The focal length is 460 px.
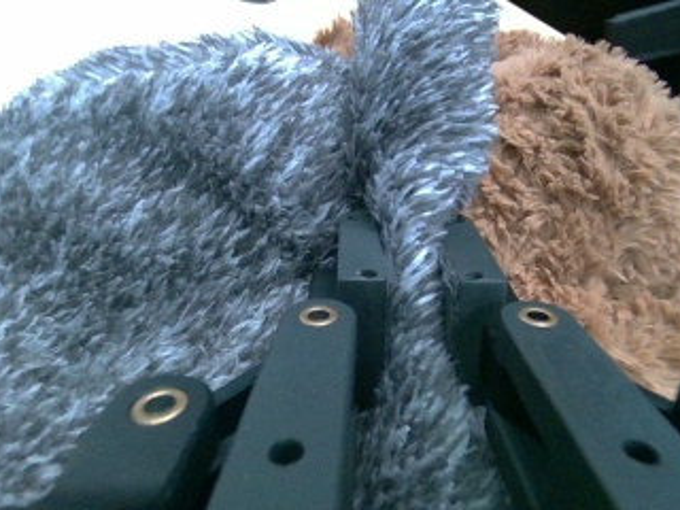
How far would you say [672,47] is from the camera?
217 mm

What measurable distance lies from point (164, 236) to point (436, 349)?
0.094 m

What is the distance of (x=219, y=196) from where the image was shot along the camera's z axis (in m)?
0.145

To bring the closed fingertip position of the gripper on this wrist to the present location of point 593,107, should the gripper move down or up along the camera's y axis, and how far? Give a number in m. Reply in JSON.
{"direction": "up", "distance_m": 0.042}

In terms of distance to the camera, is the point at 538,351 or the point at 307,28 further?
the point at 307,28

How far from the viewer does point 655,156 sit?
137 millimetres

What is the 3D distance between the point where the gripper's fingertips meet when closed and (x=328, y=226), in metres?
0.028

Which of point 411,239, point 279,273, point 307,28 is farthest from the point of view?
point 307,28

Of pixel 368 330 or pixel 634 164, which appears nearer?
pixel 368 330

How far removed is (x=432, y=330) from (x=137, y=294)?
0.316 ft

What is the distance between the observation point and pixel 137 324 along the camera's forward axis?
0.458 ft

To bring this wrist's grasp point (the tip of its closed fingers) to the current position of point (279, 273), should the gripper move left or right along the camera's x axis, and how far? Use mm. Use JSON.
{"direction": "left", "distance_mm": 30}

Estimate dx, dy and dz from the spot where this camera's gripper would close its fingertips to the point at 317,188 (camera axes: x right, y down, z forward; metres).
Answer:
(-0.018, -0.014, 0.024)

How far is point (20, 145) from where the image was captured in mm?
153

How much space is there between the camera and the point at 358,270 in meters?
0.087

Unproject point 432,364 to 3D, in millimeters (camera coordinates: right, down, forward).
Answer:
(17, 20, 85)

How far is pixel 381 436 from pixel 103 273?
10.3 cm

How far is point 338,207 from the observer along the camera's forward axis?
0.129 m

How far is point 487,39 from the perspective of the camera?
109mm

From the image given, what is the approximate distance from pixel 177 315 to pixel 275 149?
0.056m

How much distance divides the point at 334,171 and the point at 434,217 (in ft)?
0.132

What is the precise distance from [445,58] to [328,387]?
0.084 m

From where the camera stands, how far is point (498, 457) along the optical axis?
0.074 m

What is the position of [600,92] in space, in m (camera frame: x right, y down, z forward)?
(0.084, -0.052, 0.142)

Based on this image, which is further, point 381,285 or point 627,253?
point 627,253

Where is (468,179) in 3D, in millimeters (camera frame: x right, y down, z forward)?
(29, -17, 103)

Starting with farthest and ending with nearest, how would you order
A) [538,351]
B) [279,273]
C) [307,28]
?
[307,28] > [279,273] > [538,351]
